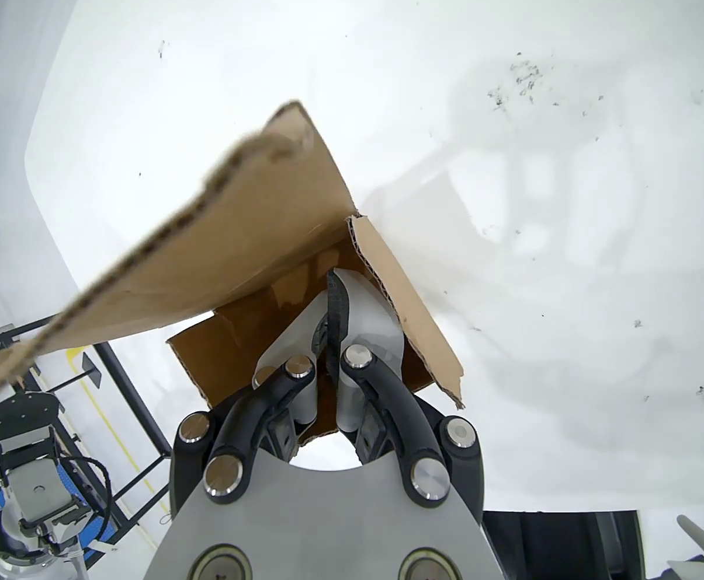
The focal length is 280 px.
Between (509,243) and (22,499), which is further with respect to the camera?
(22,499)

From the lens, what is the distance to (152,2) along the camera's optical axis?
198mm

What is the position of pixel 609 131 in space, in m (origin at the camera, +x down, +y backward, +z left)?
(-0.075, -0.130, -0.122)

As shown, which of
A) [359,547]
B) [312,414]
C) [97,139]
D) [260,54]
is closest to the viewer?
[359,547]

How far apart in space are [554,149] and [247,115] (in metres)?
0.20

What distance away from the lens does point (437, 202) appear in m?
0.17

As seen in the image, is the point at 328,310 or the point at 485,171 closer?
the point at 328,310

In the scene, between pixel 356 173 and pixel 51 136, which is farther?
pixel 51 136

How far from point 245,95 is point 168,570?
9.84 inches

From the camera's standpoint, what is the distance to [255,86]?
19.2cm

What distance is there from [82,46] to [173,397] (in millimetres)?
433

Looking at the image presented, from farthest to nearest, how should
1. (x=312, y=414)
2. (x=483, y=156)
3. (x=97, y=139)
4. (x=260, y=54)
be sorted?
(x=97, y=139) → (x=260, y=54) → (x=483, y=156) → (x=312, y=414)

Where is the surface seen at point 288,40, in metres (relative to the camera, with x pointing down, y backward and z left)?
(-0.162, -0.173, 0.043)

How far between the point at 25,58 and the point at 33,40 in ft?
0.41

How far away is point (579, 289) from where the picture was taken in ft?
0.52

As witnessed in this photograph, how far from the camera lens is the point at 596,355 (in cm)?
16.5

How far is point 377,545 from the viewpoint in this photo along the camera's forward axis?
51mm

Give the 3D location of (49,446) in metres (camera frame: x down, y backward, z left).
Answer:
(0.155, -0.241, 0.298)

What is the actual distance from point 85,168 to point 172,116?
0.582ft

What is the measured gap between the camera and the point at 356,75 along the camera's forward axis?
16.5 centimetres

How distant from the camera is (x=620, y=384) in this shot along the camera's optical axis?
0.540 ft

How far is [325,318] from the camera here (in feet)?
0.37

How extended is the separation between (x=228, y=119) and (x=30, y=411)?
0.32 metres
